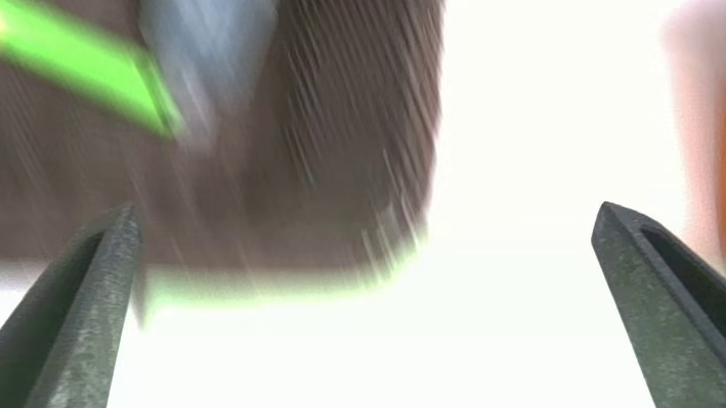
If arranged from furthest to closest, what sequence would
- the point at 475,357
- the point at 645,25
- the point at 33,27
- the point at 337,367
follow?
the point at 645,25, the point at 475,357, the point at 337,367, the point at 33,27

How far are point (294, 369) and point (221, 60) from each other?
145 millimetres

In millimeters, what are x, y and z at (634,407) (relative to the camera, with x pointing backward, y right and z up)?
(-365, 147, -112)

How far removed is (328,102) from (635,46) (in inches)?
8.57

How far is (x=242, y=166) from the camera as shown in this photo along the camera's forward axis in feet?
0.993

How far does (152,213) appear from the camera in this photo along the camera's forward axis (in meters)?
0.284

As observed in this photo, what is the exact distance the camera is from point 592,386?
358mm

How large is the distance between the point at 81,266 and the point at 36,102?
20.7 cm

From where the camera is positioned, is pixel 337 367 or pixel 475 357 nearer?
pixel 337 367

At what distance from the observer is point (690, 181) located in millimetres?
408

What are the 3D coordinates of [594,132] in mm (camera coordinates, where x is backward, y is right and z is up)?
(-391, 132, 40)

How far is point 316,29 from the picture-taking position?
304 mm

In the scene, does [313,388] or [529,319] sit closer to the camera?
[313,388]

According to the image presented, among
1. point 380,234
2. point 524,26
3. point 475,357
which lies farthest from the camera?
point 524,26

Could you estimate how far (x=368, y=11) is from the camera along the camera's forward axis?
0.899ft

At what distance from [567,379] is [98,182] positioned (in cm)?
25.6

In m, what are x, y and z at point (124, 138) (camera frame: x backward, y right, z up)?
(-0.285, -0.105, 0.029)

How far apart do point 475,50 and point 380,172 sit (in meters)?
0.160

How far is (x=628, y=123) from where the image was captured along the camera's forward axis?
0.400 meters

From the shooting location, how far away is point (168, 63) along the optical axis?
0.289 m

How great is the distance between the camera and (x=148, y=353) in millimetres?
284

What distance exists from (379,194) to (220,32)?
10.6cm
